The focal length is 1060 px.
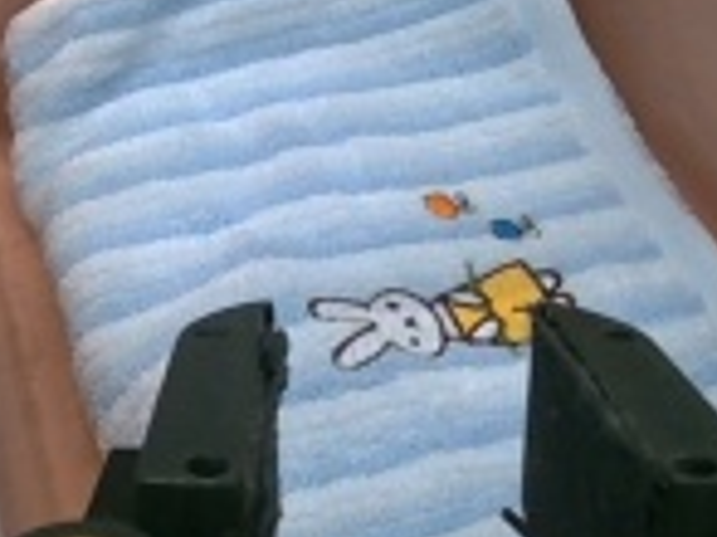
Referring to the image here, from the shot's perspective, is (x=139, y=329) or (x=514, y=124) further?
(x=514, y=124)

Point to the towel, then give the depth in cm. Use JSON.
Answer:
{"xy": [309, 144], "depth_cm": 26.5}

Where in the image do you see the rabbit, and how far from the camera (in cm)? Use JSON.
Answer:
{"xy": [373, 329], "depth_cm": 23.3}

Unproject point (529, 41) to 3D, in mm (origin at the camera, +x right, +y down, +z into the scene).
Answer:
(44, -60, 287)

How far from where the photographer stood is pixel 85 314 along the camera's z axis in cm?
22.9

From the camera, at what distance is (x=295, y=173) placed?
0.257m

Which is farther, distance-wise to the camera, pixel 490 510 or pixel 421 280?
pixel 421 280

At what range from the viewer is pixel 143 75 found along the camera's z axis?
26.9cm

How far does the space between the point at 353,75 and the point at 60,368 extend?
10.7 centimetres

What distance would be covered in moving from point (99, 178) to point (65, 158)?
1.3 cm

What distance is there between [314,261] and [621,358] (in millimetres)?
156

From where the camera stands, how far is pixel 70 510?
0.696 feet

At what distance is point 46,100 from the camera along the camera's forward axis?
0.264m

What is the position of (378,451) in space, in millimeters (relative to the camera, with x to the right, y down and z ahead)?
(4, 37, 211)

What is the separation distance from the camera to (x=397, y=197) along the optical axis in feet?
0.848

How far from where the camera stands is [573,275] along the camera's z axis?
0.250 meters

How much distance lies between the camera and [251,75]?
27.5 cm

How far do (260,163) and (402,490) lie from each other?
94 mm

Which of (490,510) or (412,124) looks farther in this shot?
(412,124)
